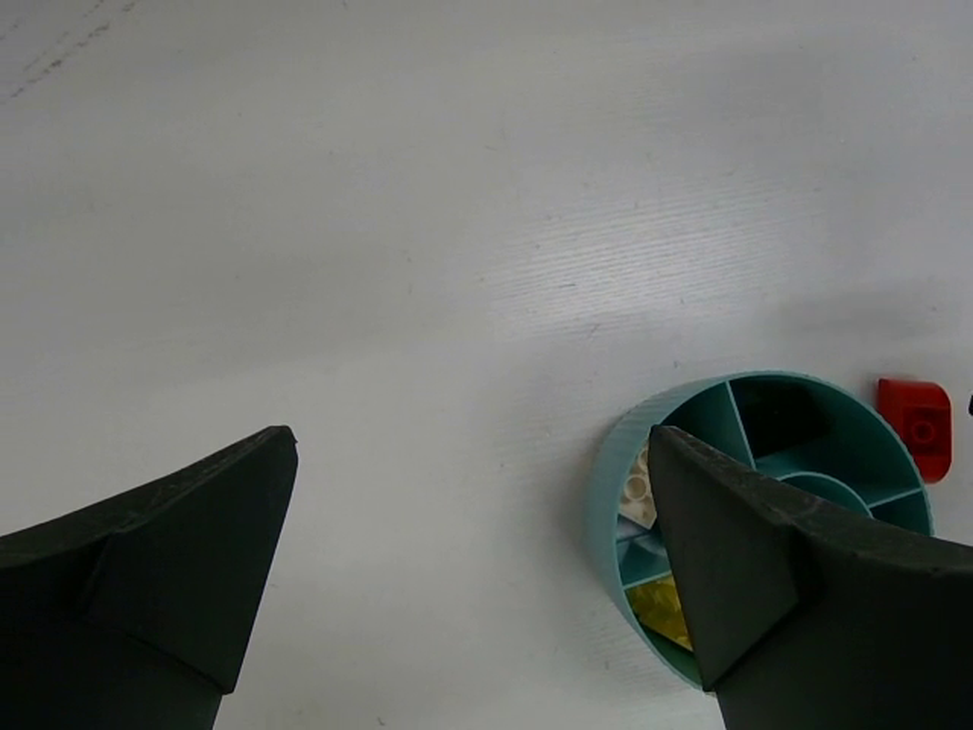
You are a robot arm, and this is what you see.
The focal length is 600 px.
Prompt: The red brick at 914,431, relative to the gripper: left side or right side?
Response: I'd say right.

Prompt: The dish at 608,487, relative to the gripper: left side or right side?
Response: I'd say right.

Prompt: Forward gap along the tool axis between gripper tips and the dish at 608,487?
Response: 5.1 centimetres in the pointing direction.

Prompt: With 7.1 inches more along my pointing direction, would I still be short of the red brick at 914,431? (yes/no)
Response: No.

